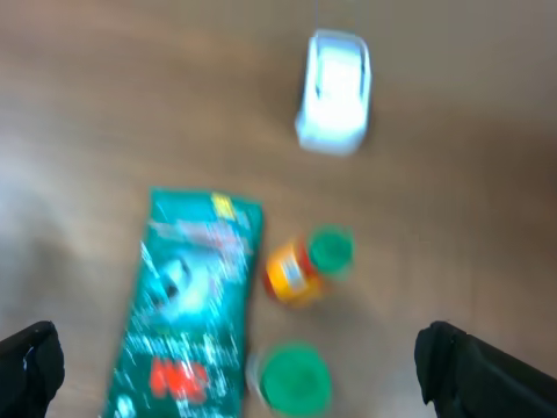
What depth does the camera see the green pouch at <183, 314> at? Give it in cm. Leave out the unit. 40.4
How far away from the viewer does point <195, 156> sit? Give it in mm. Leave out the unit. 505
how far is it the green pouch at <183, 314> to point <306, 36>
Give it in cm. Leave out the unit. 44.1
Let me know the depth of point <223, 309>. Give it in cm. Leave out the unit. 41.7
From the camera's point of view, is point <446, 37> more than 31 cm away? yes
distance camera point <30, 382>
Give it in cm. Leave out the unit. 7.7
